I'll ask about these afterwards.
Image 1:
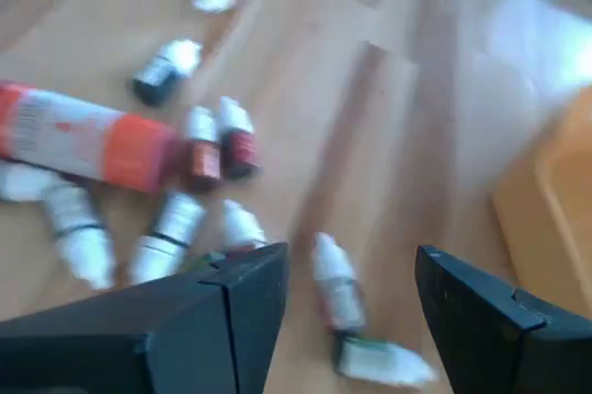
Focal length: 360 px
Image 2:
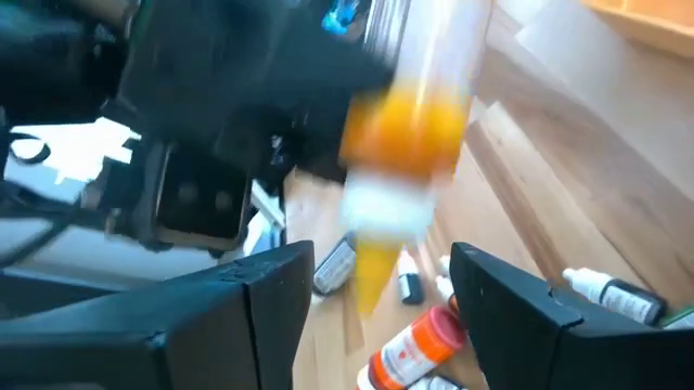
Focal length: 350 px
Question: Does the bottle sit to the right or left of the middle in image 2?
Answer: right

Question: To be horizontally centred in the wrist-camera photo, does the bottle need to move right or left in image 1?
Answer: right

